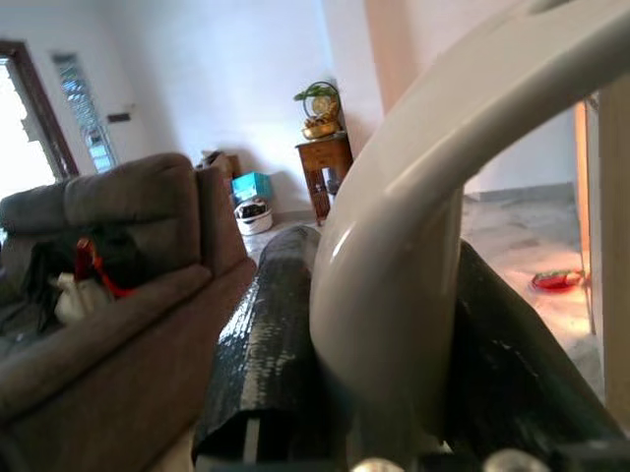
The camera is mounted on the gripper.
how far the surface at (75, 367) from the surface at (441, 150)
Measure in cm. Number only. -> 111.4
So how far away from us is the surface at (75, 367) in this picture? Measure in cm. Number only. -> 94.4
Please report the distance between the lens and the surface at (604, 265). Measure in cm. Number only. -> 92.0
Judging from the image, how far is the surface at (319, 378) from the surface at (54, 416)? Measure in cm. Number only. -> 111.3
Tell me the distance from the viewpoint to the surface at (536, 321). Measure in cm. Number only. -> 6.7
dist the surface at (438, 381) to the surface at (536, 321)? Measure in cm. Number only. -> 2.1
